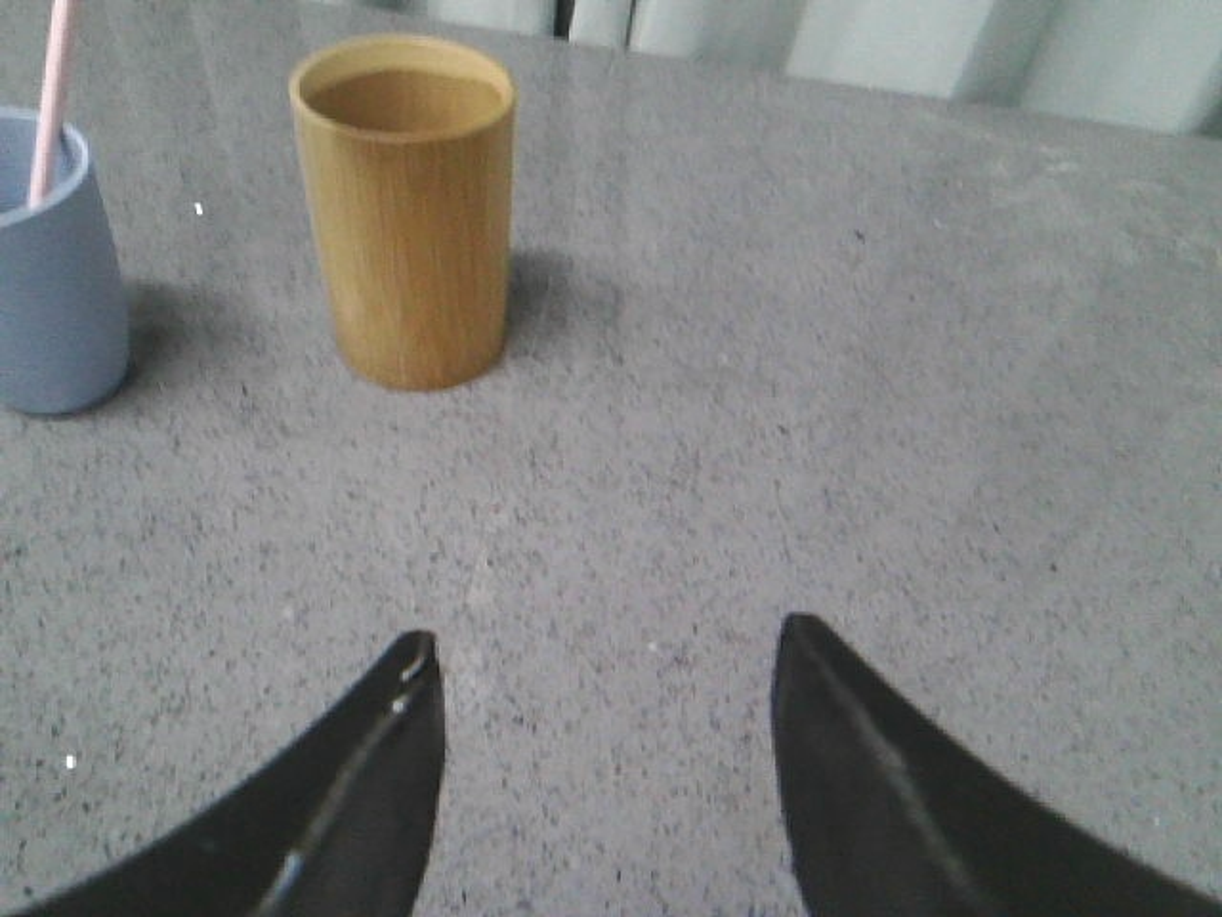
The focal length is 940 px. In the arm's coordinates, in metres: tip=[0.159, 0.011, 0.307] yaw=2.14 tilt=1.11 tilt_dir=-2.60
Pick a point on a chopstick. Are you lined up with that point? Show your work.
Chopstick: at (52, 100)
Spot straight below the gripper: below the picture
Gap right in the picture ≈ -0.189 m
Gap up in the picture ≈ 0.249 m
Picture right, in the arm's axes = (cos(yaw), sin(yaw)) = (cos(2.14), sin(2.14)) = (-0.539, 0.842)
Picture up, in the arm's axes = (-sin(yaw), cos(yaw)) = (-0.842, -0.539)
Move = gap right × picture right + gap up × picture up = -0.189 × (-0.539, 0.842) + 0.249 × (-0.842, -0.539) = (-0.108, -0.293) m
New position = tip + move = (0.159, 0.011) + (-0.108, -0.293) = (0.051, -0.282) m
Length of the move = √((-0.108)² + (-0.293)²) = 0.312 m
Lined up (within 0.02 m)? 0.312 ≥ 0.02, so no
